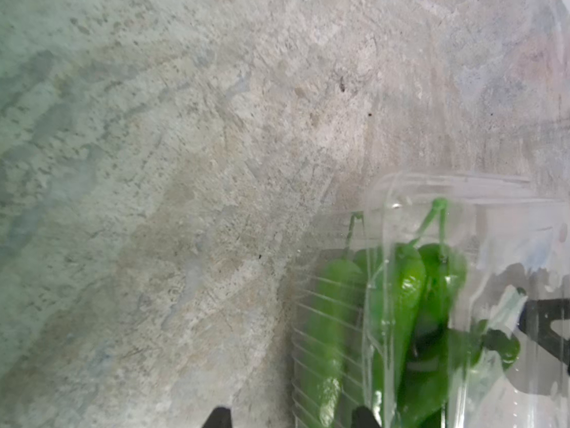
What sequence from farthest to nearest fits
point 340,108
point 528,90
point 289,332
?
point 528,90
point 340,108
point 289,332

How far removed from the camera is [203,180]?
0.130m

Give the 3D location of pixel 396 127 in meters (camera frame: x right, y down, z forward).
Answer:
(0.065, -0.047, 0.199)

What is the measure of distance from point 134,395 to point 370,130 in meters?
0.156

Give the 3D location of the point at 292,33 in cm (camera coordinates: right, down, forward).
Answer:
(0.4, -7.5, 15.6)

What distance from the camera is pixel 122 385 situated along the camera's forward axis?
11.3 cm

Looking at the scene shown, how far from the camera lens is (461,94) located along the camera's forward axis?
0.243m

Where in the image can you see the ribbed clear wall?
[322,390]

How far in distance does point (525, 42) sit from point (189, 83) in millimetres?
328

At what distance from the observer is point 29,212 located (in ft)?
0.329

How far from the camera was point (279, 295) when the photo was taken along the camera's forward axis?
0.491ft

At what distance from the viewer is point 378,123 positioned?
190 millimetres

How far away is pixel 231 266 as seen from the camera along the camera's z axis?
137 millimetres

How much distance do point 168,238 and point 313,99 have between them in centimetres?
9.0

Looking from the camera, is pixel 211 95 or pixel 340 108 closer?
pixel 211 95

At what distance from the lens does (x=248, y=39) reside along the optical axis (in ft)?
0.470

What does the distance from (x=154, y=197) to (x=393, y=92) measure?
14.5 cm

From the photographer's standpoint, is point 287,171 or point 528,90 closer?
point 287,171
